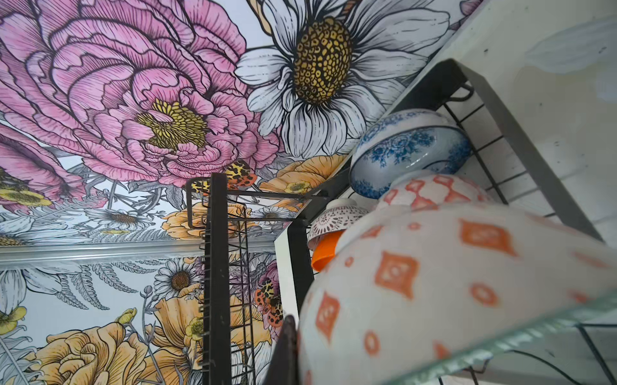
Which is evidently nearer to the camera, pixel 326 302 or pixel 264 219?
pixel 326 302

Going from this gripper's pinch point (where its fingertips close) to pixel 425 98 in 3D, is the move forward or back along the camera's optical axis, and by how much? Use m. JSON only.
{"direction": "forward", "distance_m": 0.129}

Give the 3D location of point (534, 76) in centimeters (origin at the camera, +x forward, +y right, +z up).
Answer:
(19.2, 20.5, 10.7)

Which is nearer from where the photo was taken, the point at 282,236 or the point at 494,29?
the point at 494,29

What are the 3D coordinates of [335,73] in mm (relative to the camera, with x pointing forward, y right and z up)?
(288, 44, 164)

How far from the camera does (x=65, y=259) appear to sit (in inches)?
22.54

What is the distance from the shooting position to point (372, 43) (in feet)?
0.864

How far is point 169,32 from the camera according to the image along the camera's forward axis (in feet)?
0.719

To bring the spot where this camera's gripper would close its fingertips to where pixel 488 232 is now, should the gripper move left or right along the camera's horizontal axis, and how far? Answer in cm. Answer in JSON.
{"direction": "right", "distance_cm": 4.6}

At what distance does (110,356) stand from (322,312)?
75.9cm

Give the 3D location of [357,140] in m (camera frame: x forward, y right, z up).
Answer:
(0.416, 0.106, 0.115)

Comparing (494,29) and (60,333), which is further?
(60,333)

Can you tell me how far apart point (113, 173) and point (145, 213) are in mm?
161

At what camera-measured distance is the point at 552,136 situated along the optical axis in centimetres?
18.1

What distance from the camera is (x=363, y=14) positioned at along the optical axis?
0.234 meters

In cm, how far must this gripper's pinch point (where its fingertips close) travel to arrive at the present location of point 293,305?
58.0

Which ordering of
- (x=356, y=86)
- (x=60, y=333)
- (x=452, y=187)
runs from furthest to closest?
1. (x=60, y=333)
2. (x=356, y=86)
3. (x=452, y=187)

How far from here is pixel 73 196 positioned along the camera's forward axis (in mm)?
417

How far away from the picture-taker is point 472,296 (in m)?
0.044

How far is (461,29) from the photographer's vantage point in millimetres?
255

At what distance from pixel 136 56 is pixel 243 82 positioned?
0.112 metres

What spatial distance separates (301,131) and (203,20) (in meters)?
0.192

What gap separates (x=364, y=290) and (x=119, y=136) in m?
0.404

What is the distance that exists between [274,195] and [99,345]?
611 millimetres

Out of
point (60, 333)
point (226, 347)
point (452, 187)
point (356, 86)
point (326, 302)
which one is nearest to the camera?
point (326, 302)

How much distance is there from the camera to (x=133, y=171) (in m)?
0.387

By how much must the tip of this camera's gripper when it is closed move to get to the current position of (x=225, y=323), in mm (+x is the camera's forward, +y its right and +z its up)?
(105, -70, -52)
